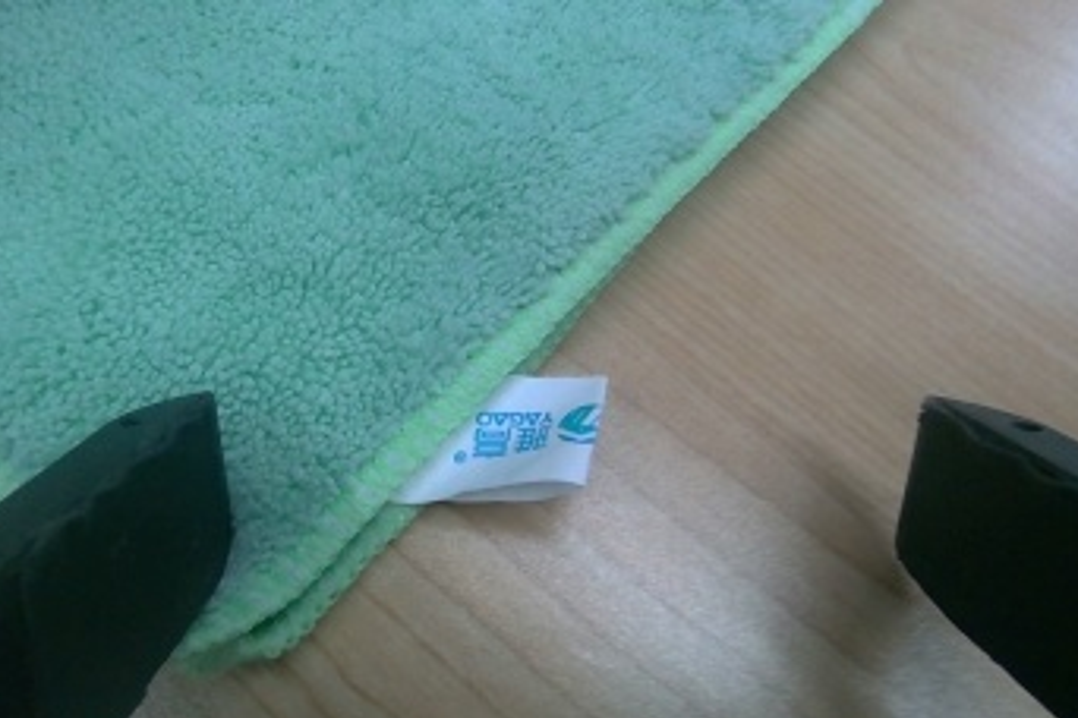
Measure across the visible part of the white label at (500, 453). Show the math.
Real size ≈ 1.6 cm
Endpoints: (499, 389), (502, 499)
Apparent size = √((502 − 499)² + (499 − 389)²) = 110 px
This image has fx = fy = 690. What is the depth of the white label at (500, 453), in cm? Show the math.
Distance = focal length × real size ÷ apparent size = 690 × 1.6 ÷ 110 = 10.0 cm
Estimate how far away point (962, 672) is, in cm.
9.4
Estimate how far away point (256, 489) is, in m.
0.092
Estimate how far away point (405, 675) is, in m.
0.092
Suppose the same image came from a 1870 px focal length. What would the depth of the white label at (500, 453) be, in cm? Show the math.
Distance = focal length × real size ÷ apparent size = 1870 × 1.6 ÷ 110 = 27.2 cm
